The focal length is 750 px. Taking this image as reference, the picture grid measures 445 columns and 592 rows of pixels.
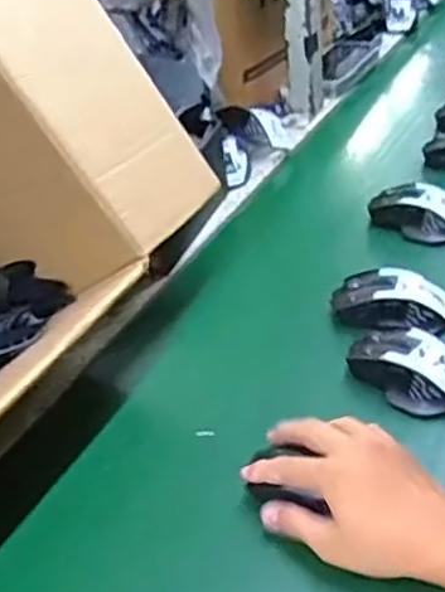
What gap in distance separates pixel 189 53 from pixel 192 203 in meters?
0.36

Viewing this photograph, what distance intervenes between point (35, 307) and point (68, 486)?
0.559 ft

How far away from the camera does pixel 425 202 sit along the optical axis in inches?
32.34

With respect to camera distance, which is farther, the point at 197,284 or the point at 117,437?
the point at 197,284

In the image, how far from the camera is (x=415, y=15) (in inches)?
54.11

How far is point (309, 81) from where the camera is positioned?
108.1cm

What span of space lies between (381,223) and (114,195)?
33.7 centimetres

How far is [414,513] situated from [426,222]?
44.6cm

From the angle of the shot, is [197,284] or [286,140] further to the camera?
[286,140]

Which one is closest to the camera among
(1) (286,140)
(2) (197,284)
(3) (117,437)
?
(3) (117,437)

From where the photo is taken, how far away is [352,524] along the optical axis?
0.46m

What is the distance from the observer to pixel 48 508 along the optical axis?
0.57 meters

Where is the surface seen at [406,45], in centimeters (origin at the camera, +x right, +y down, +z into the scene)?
(32.8, -42.7, 138.1)

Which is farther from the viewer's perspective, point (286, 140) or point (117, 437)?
point (286, 140)

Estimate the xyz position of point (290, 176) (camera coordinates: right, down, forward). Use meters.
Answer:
(0.098, -0.157, 1.071)

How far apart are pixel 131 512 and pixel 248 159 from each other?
21.50 inches

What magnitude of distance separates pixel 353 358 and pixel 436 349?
72mm

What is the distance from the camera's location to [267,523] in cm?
51.1

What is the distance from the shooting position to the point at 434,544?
0.42 metres

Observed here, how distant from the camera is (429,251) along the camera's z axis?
829mm

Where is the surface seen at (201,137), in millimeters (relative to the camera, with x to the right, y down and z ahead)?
(-19, -170, 890)

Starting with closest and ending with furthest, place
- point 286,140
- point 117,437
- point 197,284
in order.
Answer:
point 117,437 < point 197,284 < point 286,140

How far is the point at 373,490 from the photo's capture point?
46.0cm
